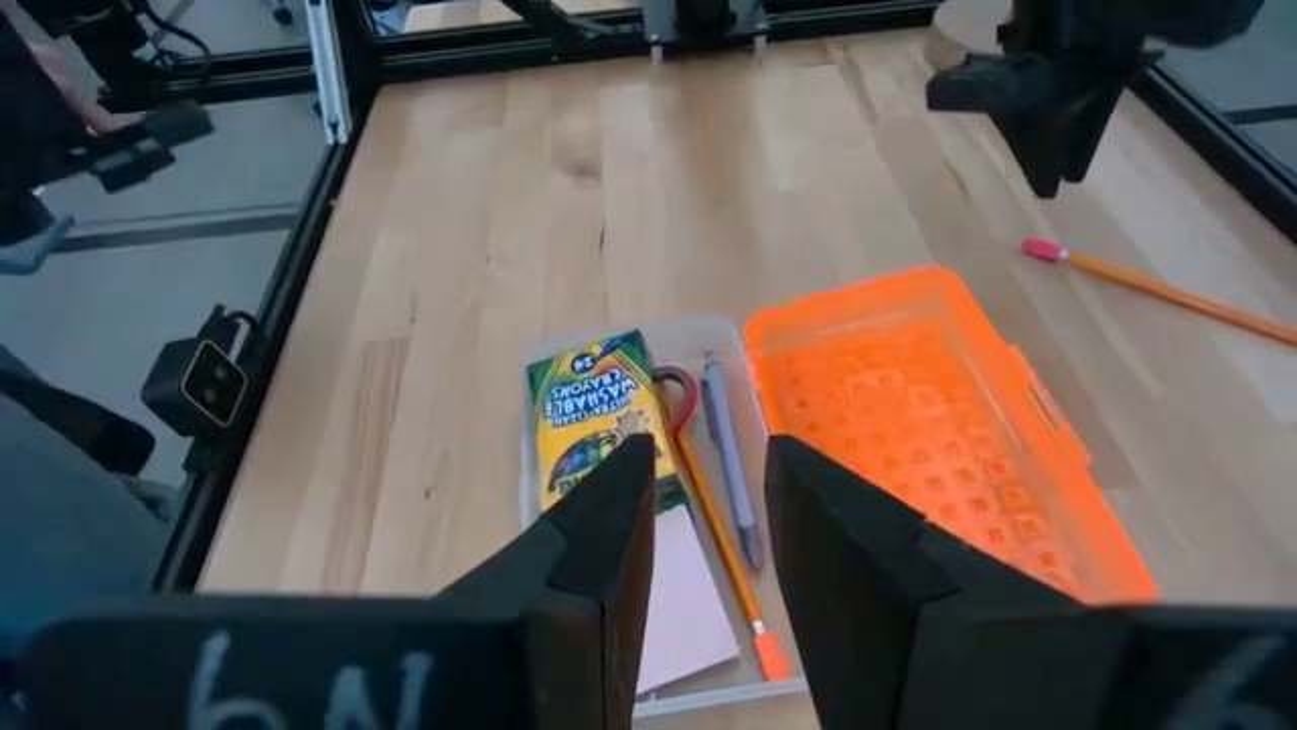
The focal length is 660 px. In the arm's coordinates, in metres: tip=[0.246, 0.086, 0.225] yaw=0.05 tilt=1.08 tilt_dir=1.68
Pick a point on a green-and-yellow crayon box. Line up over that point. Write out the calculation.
Green-and-yellow crayon box: at (588, 414)
Going straight down, the gripper lands: below the picture
Offset right in the picture ≈ -0.064 m
Offset up in the picture ≈ 0.154 m
Picture right, in the arm's axes = (cos(yaw), sin(yaw)) = (cos(0.05), sin(0.05)) = (0.999, 0.050)
Picture up, in the arm's axes = (-sin(yaw), cos(yaw)) = (-0.050, 0.999)
Move = offset right * picture right + offset up * picture up = -0.064 * (0.999, 0.050) + 0.154 * (-0.050, 0.999) = (-0.072, 0.151) m
New position = tip + move = (0.246, 0.086) + (-0.072, 0.151) = (0.174, 0.237) m
Distance to move = sqrt((-0.072)^2 + 0.151^2) = 0.167 m
Lined up already (within 0.02 m)? 0.167 >= 0.02, so no
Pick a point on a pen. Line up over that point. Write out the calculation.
Pen: at (734, 487)
Going straight down, the gripper lands: below the picture
Offset right in the picture ≈ 0.011 m
Offset up in the picture ≈ 0.128 m
Picture right, in the arm's axes = (cos(yaw), sin(yaw)) = (cos(0.05), sin(0.05)) = (0.999, 0.050)
Picture up, in the arm's axes = (-sin(yaw), cos(yaw)) = (-0.050, 0.999)
Move = offset right * picture right + offset up * picture up = 0.011 * (0.999, 0.050) + 0.128 * (-0.050, 0.999) = (0.005, 0.128) m
New position = tip + move = (0.246, 0.086) + (0.005, 0.128) = (0.251, 0.214) m
Distance to move = sqrt(0.005^2 + 0.128^2) = 0.128 m
Lined up already (within 0.02 m)? 0.128 >= 0.02, so no
